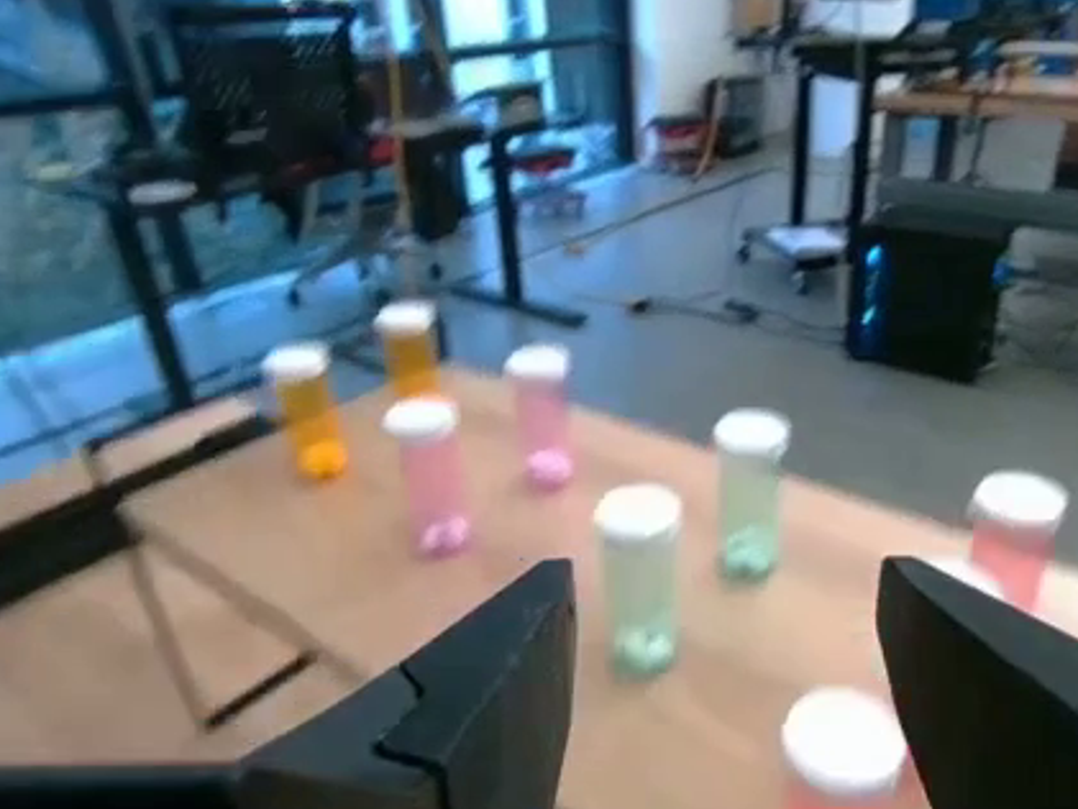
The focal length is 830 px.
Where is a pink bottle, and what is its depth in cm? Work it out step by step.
Pixel: (421, 421)
Opposite edges: (418, 397), (437, 558)
Apparent span = √((437 - 418)² + (558 - 397)²) = 162 px
Physical span ≈ 6.8 cm
Distance from the camera = focal length × physical span / apparent span = 830 × 6.8 / 162 = 34.8 cm
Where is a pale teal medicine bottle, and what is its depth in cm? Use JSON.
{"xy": [751, 433], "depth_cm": 30.2}
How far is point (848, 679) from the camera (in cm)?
28.1
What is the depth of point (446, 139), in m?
2.599
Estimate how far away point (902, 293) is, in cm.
272.8
